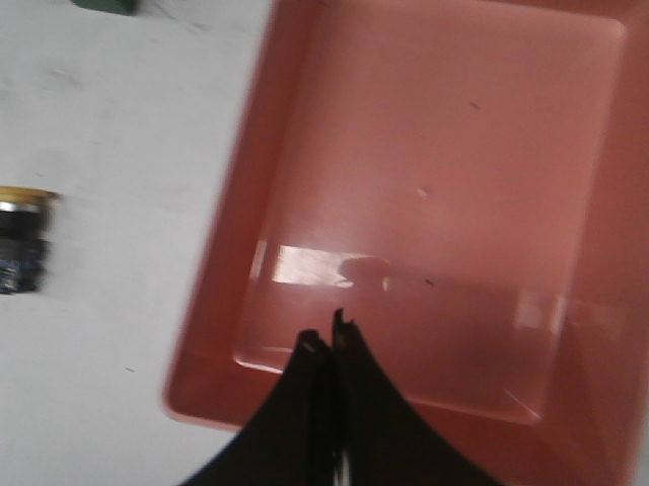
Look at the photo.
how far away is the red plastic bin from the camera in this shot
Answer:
~14.0 inches
